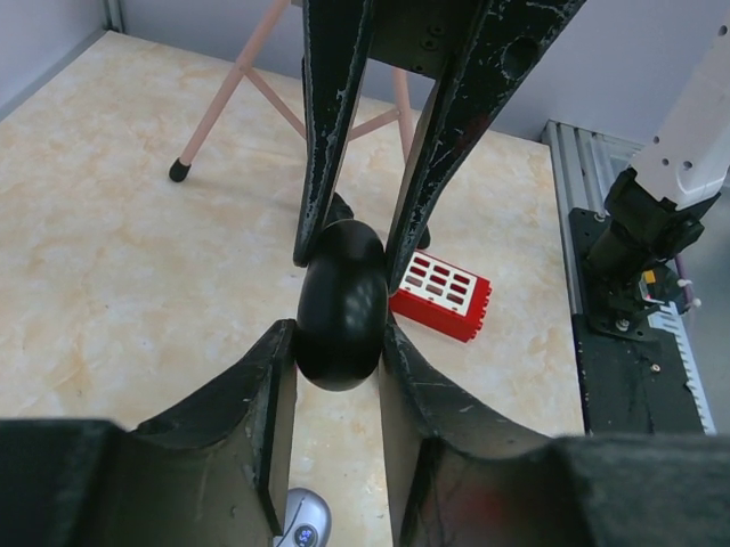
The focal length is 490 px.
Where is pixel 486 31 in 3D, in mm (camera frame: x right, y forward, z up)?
(28, 114, 55)

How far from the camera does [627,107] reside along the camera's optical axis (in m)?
0.78

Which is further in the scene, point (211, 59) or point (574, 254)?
point (211, 59)

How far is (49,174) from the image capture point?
530 millimetres

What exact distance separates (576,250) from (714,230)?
246mm

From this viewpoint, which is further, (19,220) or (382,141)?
(382,141)

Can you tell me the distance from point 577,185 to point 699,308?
223 millimetres

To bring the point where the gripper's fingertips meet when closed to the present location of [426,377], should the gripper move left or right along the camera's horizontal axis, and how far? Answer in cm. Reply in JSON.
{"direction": "right", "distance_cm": 2.1}

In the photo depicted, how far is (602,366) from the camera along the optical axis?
516 millimetres

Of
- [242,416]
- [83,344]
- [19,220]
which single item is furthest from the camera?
[19,220]

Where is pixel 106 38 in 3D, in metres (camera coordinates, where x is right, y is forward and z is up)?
(-0.397, 0.727, 0.362)

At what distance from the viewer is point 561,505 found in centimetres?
3.5

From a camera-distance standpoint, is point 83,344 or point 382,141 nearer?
point 83,344

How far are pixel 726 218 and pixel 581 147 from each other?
22.3 centimetres

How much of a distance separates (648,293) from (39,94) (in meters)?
0.79

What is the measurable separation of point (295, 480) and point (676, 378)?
402 millimetres

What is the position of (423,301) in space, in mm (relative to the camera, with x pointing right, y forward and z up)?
(56, 486, -27)

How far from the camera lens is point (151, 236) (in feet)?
1.66

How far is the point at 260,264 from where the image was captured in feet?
1.68

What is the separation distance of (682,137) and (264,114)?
49.0 cm

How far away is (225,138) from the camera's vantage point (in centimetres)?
63.0

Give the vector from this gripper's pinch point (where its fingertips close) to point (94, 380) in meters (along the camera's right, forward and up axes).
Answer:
(-0.218, 0.250, -0.070)

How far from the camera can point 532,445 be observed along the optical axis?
0.211ft

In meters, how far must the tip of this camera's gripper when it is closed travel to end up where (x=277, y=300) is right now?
0.35

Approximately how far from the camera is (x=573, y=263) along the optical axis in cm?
60.7

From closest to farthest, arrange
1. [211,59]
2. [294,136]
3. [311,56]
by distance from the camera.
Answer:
[311,56], [294,136], [211,59]

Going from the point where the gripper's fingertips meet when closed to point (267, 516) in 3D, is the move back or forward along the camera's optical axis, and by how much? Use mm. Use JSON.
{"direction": "back", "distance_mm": 59}
